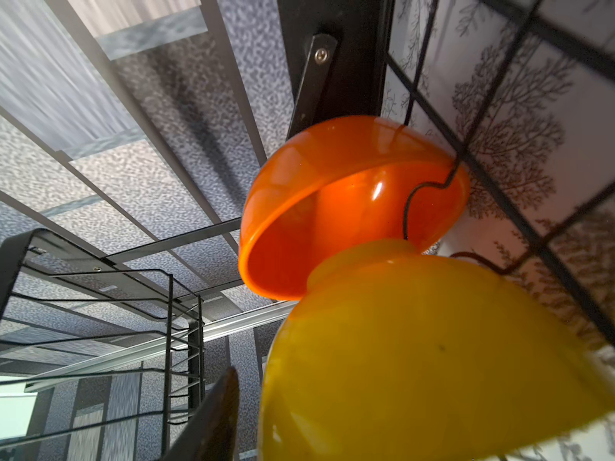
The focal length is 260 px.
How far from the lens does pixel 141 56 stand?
0.632 ft

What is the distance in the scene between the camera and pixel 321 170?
9.0 centimetres

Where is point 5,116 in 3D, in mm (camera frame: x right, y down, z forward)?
(-250, -88, 197)

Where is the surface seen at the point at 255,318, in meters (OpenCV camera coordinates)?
(-0.147, 0.231, 0.715)

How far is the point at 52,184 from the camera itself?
25.6 cm

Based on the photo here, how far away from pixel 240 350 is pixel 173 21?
2.275ft

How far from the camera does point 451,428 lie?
5.2 centimetres

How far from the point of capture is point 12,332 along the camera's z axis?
46.8 centimetres

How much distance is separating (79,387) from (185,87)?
90.8 cm

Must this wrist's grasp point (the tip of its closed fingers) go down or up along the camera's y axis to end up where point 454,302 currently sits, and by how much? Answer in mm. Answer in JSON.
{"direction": "up", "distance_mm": 34}

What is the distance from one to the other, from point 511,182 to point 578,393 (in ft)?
0.241

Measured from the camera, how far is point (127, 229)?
33.8cm

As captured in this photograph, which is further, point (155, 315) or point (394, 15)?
point (155, 315)

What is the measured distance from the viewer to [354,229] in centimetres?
17.1

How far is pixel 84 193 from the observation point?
0.902 ft

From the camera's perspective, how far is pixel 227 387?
81mm

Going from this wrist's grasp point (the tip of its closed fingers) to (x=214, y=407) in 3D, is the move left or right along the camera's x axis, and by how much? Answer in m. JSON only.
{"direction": "left", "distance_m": 0.021}

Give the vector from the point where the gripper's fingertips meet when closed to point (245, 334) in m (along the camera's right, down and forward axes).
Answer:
(-0.172, 0.224, 0.626)

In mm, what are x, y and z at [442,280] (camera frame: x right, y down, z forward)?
(37, 13, 74)

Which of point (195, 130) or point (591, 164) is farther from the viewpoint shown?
point (195, 130)

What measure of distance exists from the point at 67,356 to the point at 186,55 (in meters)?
0.818

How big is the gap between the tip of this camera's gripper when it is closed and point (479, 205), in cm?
11.1

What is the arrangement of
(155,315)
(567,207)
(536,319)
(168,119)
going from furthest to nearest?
(155,315)
(168,119)
(567,207)
(536,319)

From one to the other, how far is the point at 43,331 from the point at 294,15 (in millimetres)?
728

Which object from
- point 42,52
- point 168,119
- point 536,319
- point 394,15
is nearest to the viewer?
point 536,319

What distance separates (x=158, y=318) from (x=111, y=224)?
0.353m
